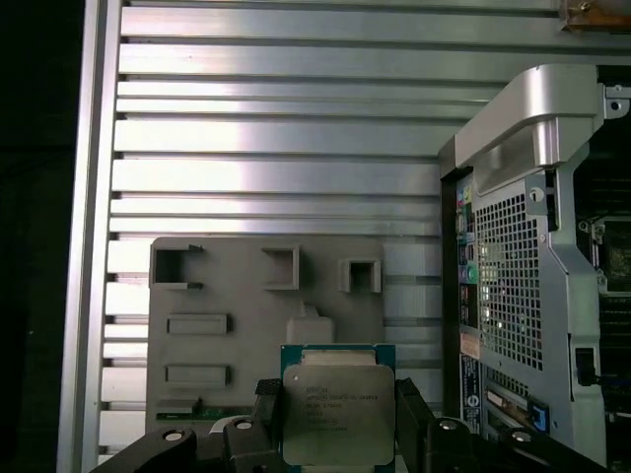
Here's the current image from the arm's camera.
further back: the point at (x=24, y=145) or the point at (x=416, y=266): The point at (x=24, y=145).
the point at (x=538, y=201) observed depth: 9 inches.
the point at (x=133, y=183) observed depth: 15 inches.
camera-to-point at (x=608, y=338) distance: 14 inches.
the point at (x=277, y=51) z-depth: 16 inches.
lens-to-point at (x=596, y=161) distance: 14 inches.
